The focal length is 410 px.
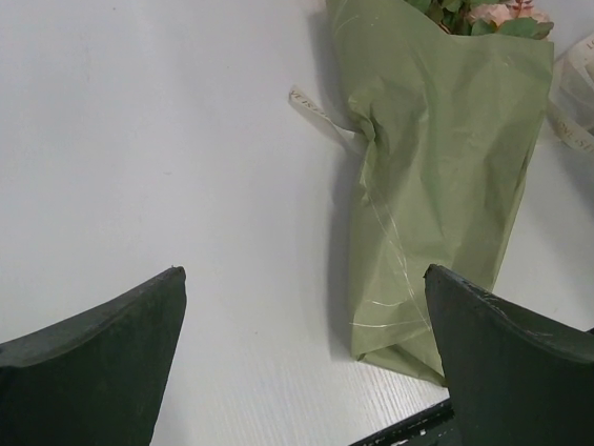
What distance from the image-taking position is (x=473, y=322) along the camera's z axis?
106 mm

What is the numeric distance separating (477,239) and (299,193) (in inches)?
7.17

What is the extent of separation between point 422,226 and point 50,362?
1.124 feet

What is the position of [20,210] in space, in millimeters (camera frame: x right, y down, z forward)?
(-251, -11, 378)

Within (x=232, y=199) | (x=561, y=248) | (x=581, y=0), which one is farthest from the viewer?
(x=581, y=0)

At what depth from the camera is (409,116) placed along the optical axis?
15.80 inches

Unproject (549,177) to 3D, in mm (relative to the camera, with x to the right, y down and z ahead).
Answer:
(307, -56, 486)

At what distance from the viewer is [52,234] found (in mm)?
374

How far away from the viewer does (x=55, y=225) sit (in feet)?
1.239

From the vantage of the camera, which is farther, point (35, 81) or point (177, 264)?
point (35, 81)

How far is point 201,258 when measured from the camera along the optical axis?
0.384 metres

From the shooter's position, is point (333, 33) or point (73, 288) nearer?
point (73, 288)

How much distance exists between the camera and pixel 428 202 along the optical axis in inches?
15.09

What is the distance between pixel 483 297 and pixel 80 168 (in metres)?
0.398

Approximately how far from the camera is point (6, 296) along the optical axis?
348mm

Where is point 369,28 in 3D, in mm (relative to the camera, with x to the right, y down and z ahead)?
(77, -205, 432)

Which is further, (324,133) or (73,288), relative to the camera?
(324,133)

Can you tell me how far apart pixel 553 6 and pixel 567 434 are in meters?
0.757

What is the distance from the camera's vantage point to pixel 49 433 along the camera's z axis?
0.239ft

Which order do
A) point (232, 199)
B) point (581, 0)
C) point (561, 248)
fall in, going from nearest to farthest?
1. point (232, 199)
2. point (561, 248)
3. point (581, 0)

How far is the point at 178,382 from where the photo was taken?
1.120 ft

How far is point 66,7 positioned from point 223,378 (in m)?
0.445

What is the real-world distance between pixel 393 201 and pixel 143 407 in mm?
298
